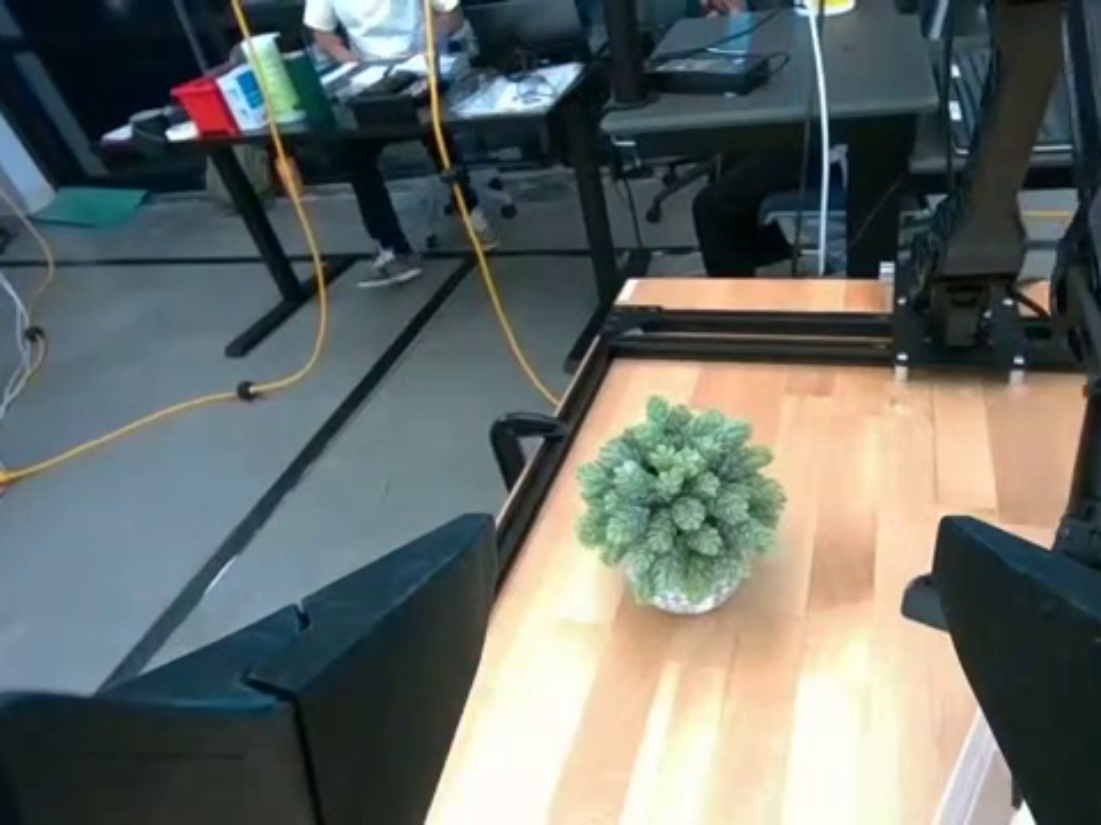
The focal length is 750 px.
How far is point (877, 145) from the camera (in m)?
1.007
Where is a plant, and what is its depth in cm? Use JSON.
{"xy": [684, 505], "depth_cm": 48.2}
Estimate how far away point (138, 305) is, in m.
3.167
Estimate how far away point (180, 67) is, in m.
3.621
